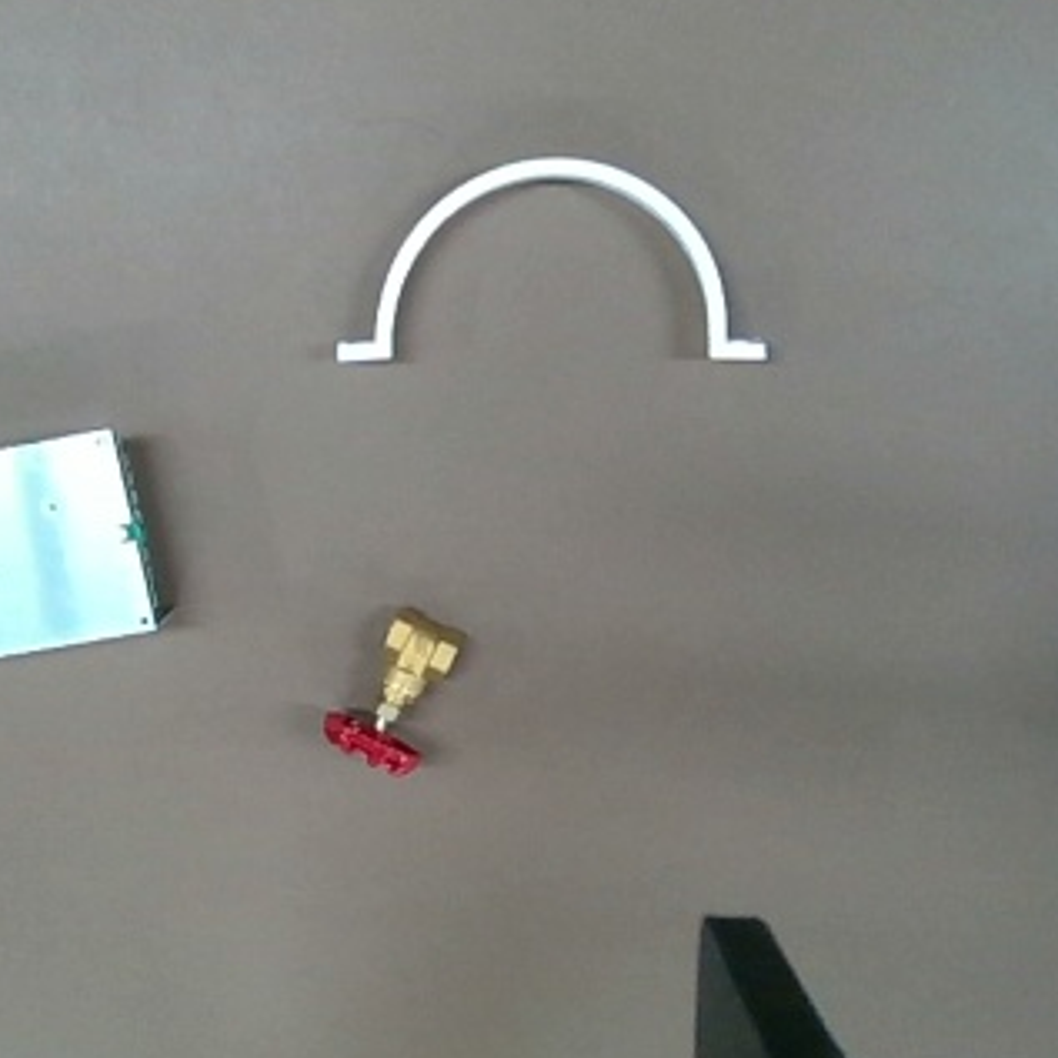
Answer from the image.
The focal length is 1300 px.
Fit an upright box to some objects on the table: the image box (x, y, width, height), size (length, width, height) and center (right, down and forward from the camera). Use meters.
white plastic arch: [337, 157, 431, 207], [0.193, 0.092, 0.026], [0.009, -0.123, 0.604] m
brass valve: [374, 607, 93, 124], [0.053, 0.034, 0.023], [-0.054, 0.068, 0.640] m

